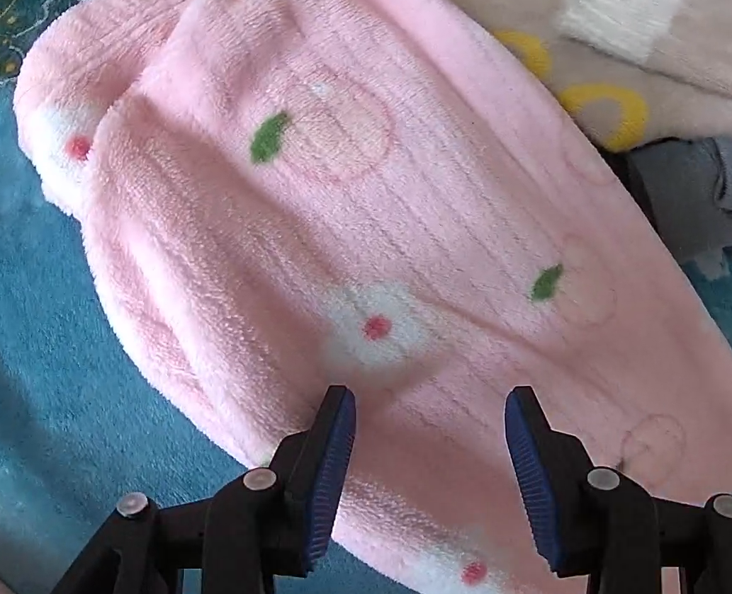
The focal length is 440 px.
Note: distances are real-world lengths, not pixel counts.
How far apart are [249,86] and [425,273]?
0.082 meters

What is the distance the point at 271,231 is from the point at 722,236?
0.759ft

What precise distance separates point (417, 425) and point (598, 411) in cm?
7.6

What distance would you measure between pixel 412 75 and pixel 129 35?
0.099m

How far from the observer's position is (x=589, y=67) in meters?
0.178

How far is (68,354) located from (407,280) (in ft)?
0.388

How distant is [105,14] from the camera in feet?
0.334

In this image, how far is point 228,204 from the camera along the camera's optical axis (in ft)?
0.387

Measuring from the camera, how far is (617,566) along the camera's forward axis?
4.8 centimetres

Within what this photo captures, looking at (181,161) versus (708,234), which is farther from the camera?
(708,234)

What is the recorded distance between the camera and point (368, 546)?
0.108 m

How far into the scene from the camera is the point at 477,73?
0.140 m

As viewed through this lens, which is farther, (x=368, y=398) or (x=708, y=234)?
(x=708, y=234)

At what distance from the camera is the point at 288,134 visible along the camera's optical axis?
0.126 metres

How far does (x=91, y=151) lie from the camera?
0.102 m

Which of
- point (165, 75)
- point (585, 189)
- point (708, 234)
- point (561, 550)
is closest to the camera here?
point (561, 550)

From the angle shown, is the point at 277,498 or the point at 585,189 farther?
the point at 585,189

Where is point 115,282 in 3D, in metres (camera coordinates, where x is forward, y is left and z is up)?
(0.109, 0.072, 0.003)

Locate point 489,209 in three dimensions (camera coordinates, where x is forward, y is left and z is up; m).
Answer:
(0.139, -0.041, 0.029)

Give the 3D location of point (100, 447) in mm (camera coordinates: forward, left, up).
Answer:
(119, 90, -50)

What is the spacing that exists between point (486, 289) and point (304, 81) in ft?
0.299

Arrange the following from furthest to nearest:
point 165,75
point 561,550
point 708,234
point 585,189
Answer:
point 708,234, point 585,189, point 165,75, point 561,550

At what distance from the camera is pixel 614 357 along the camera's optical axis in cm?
14.9
